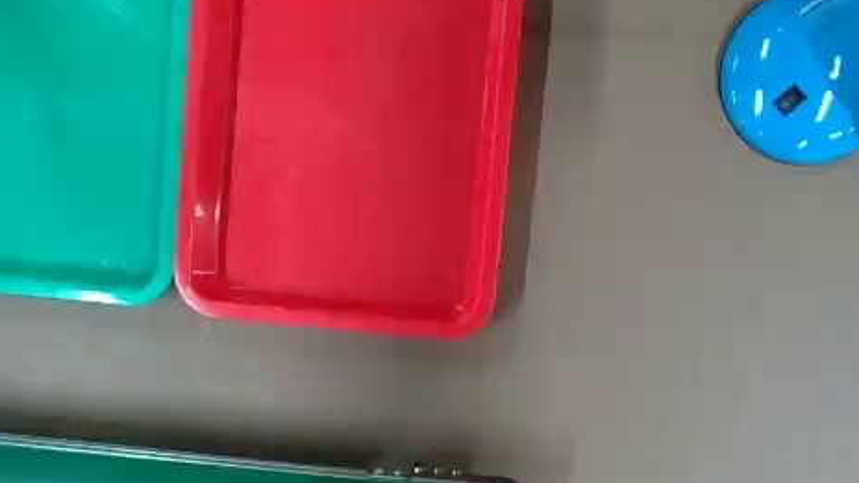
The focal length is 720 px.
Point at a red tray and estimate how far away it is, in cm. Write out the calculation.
Location: (358, 30)
Endpoints: (187, 102), (510, 130)
Apparent size = sqrt((510 - 187)**2 + (130 - 102)**2) = 324 px
Physical size ~ 26.1 cm
Depth = focal length * physical size / apparent size = 720 * 26.1 / 324 = 58.0 cm
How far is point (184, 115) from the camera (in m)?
0.57
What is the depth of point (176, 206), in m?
0.59
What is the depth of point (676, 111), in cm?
58.5
